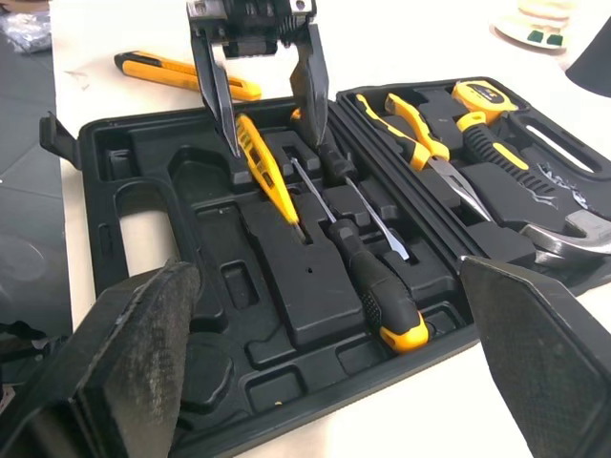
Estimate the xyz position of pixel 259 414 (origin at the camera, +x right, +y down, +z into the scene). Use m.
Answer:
(-0.018, 0.073, 0.145)

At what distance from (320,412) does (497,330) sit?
94 mm

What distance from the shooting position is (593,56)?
1.487ft

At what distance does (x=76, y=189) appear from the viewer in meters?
0.247

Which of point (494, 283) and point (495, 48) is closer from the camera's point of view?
point (494, 283)

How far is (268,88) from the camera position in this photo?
37.0 centimetres

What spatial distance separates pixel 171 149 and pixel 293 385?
178mm

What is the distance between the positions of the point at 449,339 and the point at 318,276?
0.071m

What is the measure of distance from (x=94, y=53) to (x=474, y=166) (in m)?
0.381

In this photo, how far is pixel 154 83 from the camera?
35.3 centimetres

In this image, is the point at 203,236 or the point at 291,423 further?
the point at 203,236

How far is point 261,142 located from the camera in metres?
0.265

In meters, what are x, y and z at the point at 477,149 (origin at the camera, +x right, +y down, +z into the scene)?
(0.136, -0.062, 0.294)

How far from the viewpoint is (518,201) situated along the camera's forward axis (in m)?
0.252

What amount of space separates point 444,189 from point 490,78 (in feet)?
0.637

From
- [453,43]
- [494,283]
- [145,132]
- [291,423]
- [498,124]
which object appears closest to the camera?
[494,283]

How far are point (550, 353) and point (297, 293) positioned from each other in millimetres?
135

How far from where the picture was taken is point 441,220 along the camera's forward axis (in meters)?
0.231

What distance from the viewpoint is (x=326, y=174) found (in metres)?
0.267

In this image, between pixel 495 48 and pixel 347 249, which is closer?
pixel 347 249

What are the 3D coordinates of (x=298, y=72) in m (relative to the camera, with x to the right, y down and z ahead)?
(-0.005, -0.107, 0.258)

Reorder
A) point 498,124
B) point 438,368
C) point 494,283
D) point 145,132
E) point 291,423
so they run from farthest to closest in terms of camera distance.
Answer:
point 498,124 → point 145,132 → point 438,368 → point 291,423 → point 494,283

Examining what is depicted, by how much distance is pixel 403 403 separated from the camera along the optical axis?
0.583 feet
